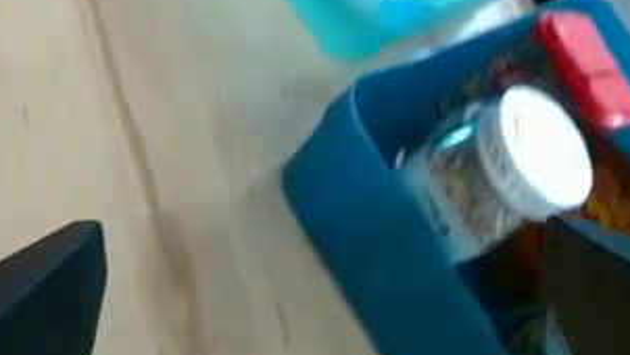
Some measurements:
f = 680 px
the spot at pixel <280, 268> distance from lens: 29.2 centimeters
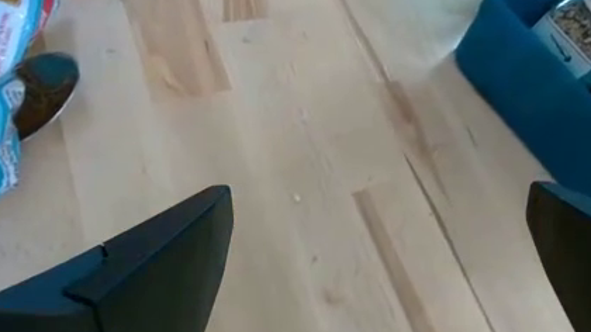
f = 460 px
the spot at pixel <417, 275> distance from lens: 24.9 centimeters
